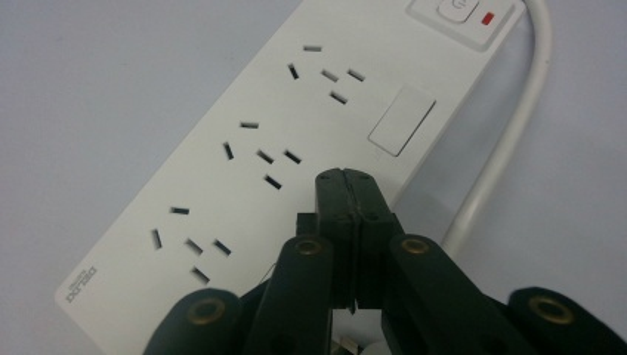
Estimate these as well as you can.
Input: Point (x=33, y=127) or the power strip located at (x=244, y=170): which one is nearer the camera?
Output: Looks like the power strip located at (x=244, y=170).
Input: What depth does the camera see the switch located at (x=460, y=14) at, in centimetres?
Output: I'd say 13.4 cm.
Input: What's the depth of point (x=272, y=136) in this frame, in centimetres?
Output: Looks like 13.0 cm.
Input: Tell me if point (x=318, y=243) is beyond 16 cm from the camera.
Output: no
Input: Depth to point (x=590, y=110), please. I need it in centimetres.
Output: Point (x=590, y=110) sits about 14.5 cm away.
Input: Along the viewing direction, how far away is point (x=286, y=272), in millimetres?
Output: Its depth is about 65 mm.
